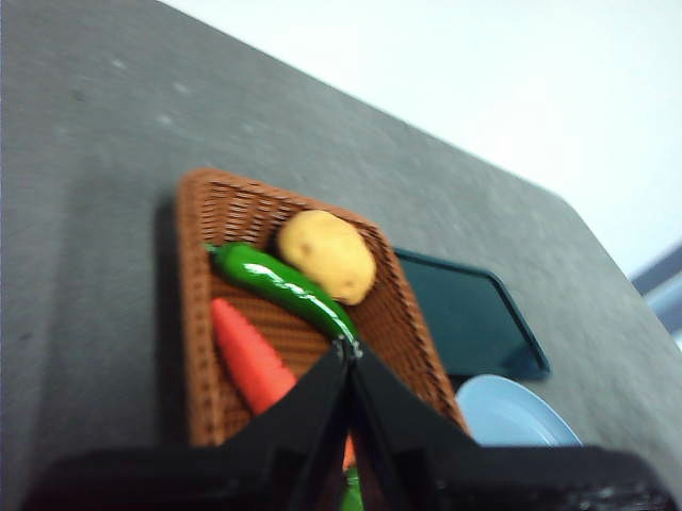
### What's the lateral misalignment of the basket located at (200, 320) relative to the jaws in centimetres?
8.3 cm to the left

### What's the lateral misalignment of the carrot located at (250, 365) relative to the jaws in centimetres?
6.2 cm to the left

### How far does the arm still need to advance before the fingertips are even with the carrot located at (250, 365) in centimetres?
15.4 cm

### Does the TCP fall short of the basket located at (200, 320) after 6 cm along its heading? Reply YES or NO.
YES

